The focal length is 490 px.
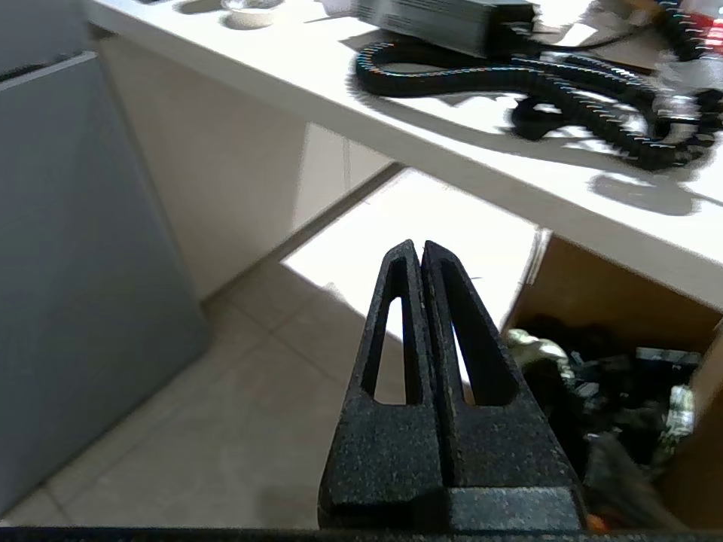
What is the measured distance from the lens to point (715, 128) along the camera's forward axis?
35.7 cm

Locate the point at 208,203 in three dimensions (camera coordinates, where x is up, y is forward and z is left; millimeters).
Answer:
(151, 1099, 339)

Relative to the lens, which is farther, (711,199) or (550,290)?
(550,290)

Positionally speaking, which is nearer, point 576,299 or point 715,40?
point 715,40

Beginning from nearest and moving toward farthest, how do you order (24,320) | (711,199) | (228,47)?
(711,199) → (228,47) → (24,320)

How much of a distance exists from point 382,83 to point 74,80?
0.495 meters

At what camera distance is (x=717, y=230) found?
0.357 m

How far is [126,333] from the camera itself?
3.248ft

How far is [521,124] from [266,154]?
2.727ft

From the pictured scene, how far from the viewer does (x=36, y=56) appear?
66.0 cm

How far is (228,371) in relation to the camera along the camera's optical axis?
1186mm

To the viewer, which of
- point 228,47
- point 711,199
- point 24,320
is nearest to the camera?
point 711,199

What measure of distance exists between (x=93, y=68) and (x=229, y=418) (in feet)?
2.426

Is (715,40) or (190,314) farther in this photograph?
(190,314)

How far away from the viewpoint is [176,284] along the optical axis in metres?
1.034

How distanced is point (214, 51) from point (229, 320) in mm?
829

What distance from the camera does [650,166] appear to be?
0.400 meters

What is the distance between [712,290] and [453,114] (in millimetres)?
267

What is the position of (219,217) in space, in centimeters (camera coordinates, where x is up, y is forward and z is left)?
(12.6, 114.2, 32.8)

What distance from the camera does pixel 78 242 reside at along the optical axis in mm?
826

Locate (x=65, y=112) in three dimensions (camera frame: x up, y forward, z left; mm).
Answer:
(230, 719, 428)

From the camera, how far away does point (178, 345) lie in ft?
3.683

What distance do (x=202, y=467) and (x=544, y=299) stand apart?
829mm
